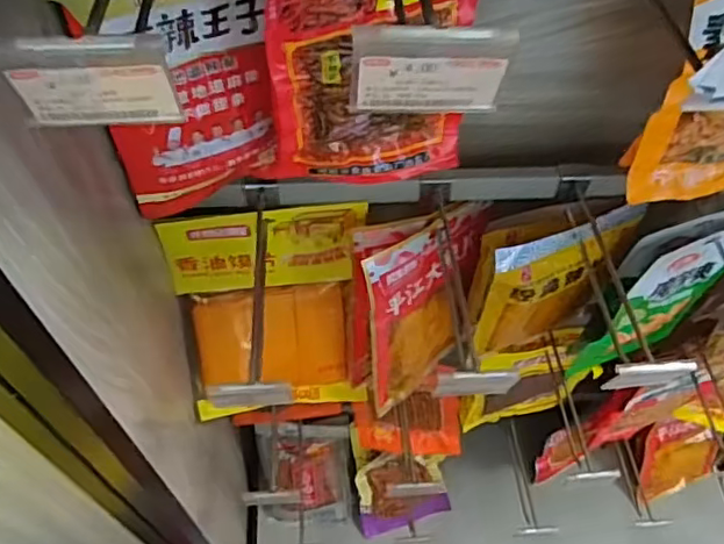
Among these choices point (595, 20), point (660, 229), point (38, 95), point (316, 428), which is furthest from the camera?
point (316, 428)

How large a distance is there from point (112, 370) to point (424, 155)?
30.6 cm

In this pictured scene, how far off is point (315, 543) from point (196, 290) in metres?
0.695

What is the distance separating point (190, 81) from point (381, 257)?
23.1cm

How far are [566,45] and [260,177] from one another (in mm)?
302

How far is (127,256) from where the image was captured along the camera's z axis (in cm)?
55.4

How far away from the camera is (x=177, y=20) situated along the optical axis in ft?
1.511

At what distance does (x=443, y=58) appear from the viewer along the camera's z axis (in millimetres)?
250

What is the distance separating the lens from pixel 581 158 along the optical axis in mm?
678

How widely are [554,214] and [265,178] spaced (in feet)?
0.975

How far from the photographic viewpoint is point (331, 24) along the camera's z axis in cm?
44.2

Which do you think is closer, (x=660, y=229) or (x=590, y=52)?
(x=590, y=52)

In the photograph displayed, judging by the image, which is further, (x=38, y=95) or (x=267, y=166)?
(x=267, y=166)

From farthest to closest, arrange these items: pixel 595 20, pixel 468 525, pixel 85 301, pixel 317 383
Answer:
pixel 468 525
pixel 317 383
pixel 595 20
pixel 85 301

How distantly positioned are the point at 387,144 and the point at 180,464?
40.8cm

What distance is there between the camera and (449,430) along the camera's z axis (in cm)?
102.3

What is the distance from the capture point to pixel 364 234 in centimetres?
64.8

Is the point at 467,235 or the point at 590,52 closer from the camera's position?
the point at 590,52

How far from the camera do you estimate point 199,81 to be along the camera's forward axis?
501 mm

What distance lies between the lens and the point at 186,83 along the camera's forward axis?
0.495 metres

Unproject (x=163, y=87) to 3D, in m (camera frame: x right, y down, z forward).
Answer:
(-0.075, -0.070, 0.257)

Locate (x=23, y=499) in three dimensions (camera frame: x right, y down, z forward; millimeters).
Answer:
(-241, 162, 484)

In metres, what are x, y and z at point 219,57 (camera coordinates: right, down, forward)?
(-0.104, -0.156, 0.495)
